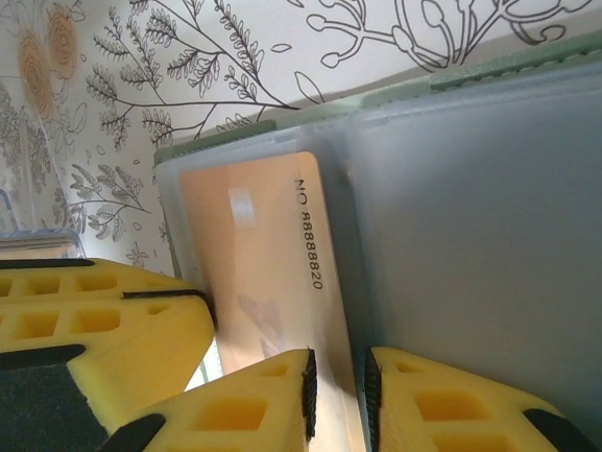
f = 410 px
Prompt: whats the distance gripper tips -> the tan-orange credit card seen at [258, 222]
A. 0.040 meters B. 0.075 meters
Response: A

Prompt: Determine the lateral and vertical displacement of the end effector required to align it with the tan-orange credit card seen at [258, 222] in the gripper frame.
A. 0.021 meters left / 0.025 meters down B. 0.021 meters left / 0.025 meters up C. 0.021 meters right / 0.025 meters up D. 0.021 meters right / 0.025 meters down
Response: B

